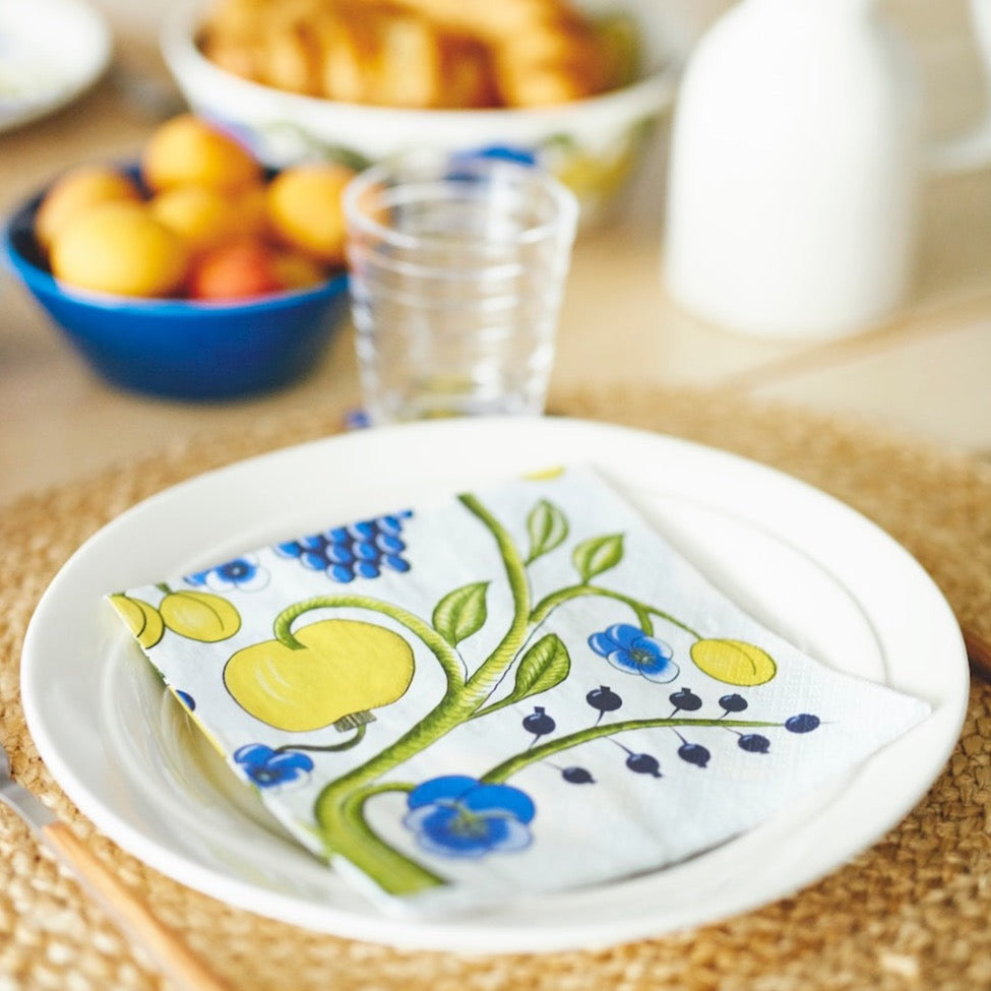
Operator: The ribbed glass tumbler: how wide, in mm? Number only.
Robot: 82
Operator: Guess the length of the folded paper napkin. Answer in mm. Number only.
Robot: 209
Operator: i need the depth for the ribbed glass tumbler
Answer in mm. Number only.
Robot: 825
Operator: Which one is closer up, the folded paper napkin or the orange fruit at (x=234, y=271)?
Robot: folded paper napkin
